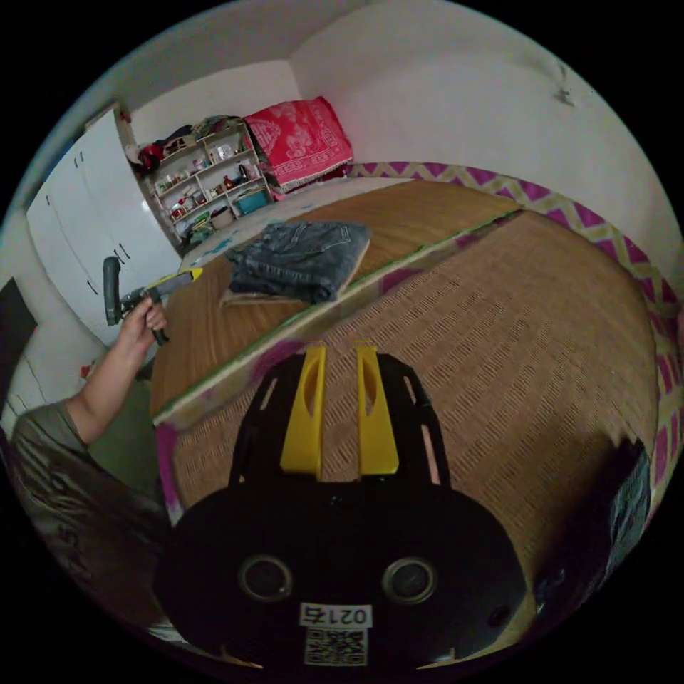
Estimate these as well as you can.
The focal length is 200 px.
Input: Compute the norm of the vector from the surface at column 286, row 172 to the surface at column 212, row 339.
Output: The Euclidean distance from the surface at column 286, row 172 to the surface at column 212, row 339 measures 219.9 centimetres.
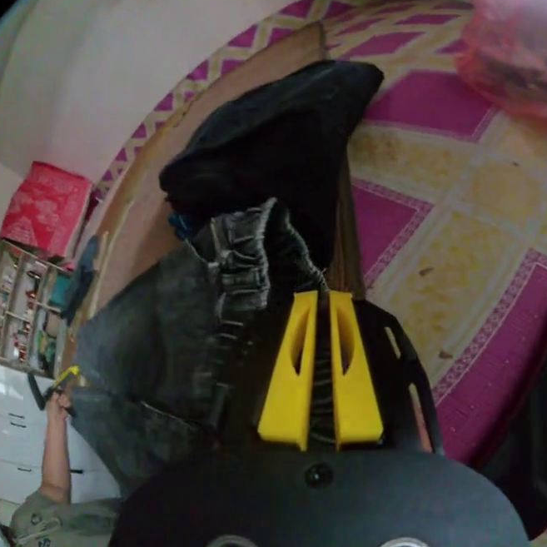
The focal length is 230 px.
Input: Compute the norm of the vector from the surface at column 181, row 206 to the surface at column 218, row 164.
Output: The Euclidean distance from the surface at column 181, row 206 to the surface at column 218, row 164 measures 10.2 centimetres.
